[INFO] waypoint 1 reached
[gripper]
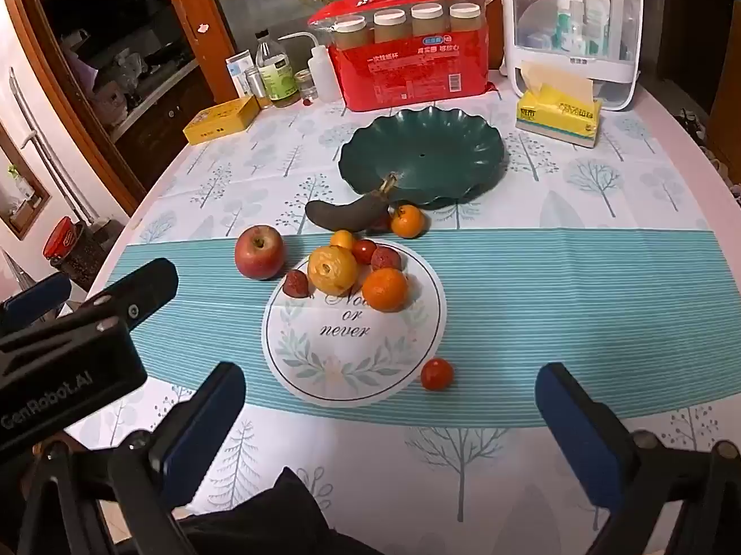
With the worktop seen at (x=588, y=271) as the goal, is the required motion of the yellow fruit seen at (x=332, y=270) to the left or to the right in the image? Right
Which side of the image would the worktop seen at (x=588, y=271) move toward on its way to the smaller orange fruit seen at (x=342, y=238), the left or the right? Left
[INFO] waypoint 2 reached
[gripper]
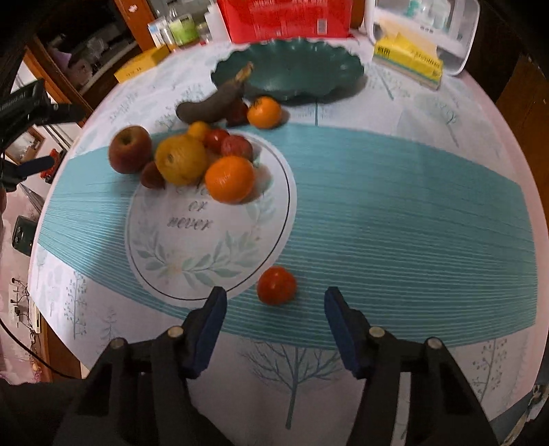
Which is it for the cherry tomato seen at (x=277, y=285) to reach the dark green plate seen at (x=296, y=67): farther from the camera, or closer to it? Farther
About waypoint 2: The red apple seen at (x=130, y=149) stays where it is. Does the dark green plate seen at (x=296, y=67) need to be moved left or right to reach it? Left
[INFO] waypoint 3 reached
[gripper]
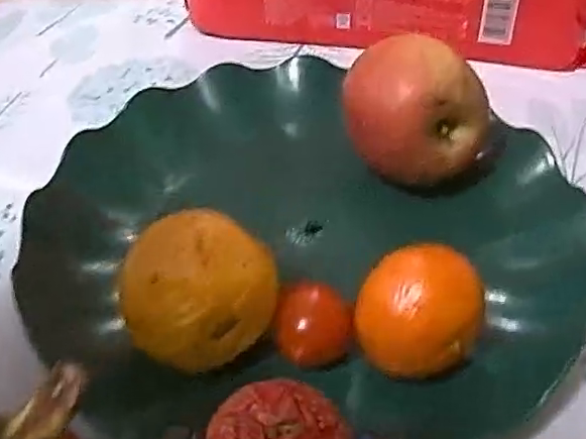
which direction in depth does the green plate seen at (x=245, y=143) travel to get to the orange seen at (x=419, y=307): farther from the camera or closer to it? Closer
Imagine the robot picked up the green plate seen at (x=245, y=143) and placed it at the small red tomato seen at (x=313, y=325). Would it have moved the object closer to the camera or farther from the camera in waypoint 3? Closer
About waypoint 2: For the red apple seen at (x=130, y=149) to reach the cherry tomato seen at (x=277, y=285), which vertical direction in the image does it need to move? Down
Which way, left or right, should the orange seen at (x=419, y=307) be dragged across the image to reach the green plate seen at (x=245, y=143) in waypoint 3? Left
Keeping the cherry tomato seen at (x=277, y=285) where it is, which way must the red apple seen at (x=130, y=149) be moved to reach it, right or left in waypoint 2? Right
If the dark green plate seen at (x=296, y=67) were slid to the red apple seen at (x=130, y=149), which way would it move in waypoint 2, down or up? Down
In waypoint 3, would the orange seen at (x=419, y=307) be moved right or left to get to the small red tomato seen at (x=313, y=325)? Left
